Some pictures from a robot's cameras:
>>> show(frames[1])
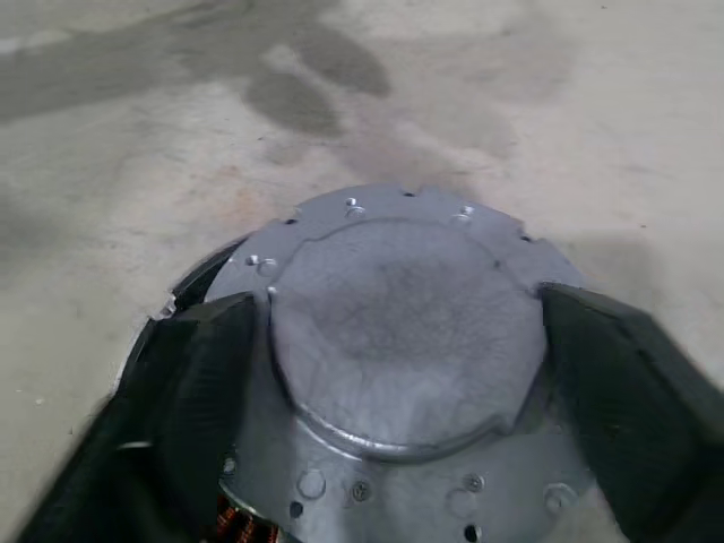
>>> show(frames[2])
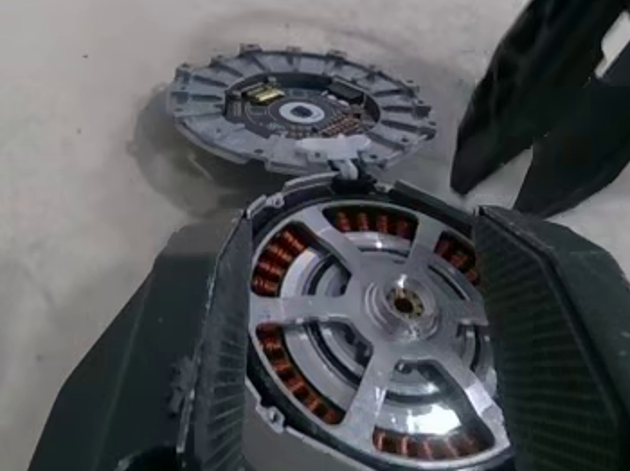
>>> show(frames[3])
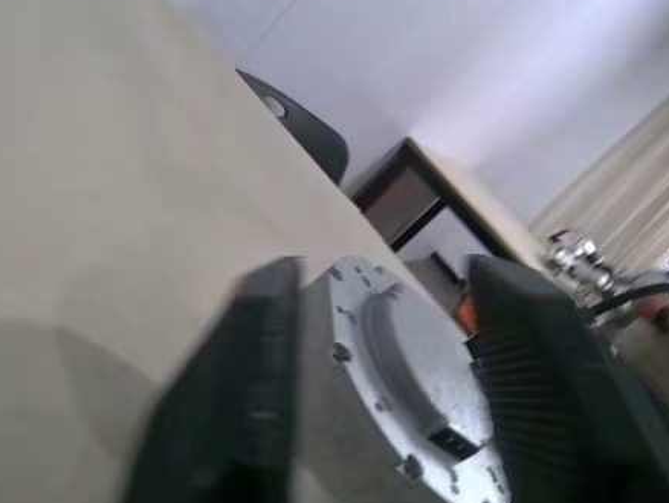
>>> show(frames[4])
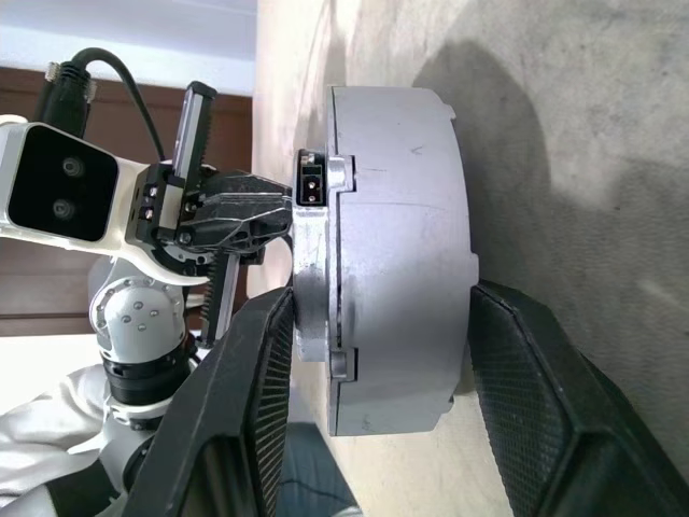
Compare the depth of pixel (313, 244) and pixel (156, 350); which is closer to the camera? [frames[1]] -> That would be pixel (156, 350).
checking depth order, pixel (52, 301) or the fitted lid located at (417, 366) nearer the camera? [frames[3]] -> The fitted lid located at (417, 366) is nearer the lens.
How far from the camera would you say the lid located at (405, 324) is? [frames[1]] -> I'd say 10 cm.
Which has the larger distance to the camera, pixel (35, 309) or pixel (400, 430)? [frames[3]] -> I think pixel (35, 309).
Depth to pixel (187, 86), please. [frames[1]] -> The camera is 22 cm from pixel (187, 86).
